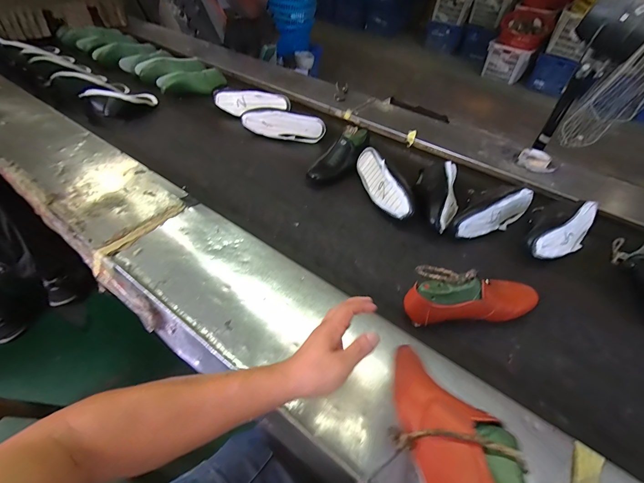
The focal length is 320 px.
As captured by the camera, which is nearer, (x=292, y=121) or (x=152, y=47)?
(x=292, y=121)

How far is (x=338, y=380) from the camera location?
0.350 meters

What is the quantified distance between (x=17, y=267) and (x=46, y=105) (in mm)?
603

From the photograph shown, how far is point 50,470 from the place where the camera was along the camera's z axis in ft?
0.844

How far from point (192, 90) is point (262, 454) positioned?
1.321 metres

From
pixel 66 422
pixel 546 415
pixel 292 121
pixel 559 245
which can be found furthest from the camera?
pixel 292 121

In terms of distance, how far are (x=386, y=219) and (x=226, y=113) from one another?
2.626 feet

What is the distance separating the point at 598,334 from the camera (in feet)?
2.000

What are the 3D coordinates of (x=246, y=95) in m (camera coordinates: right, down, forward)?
(-0.274, -0.531, 1.150)

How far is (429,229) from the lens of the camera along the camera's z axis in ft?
2.625

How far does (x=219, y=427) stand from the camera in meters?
0.346

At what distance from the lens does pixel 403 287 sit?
664 millimetres

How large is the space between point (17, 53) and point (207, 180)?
111.2 cm

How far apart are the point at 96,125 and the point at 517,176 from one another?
4.587 feet

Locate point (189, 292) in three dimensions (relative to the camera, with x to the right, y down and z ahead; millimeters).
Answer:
(-242, 93, 578)

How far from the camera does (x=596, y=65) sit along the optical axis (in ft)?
3.285

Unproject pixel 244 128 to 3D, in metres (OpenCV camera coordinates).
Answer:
(-0.271, -0.394, 1.104)

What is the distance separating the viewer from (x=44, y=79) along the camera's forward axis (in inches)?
48.48

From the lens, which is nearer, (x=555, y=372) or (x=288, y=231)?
(x=555, y=372)

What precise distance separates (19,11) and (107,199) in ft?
4.992

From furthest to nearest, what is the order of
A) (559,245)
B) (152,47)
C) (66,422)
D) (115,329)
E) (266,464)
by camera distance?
(152,47) > (115,329) > (559,245) > (266,464) > (66,422)

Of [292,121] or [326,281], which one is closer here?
[326,281]

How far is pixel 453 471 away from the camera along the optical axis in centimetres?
28.1
